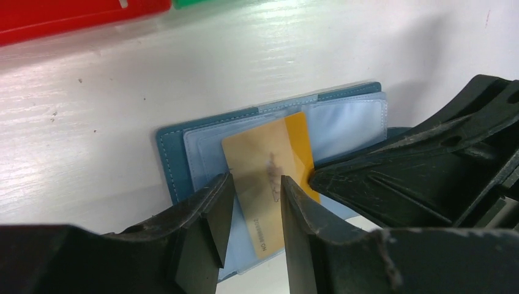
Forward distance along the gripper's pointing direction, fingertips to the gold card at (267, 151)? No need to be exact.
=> Approximately 0.02 metres
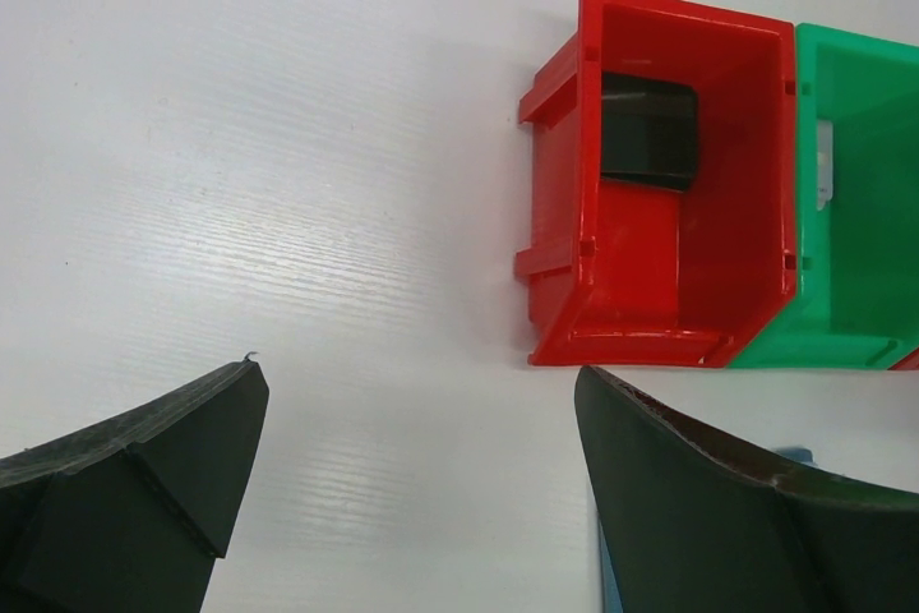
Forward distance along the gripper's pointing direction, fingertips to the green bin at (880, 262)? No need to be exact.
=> Approximately 0.16 metres
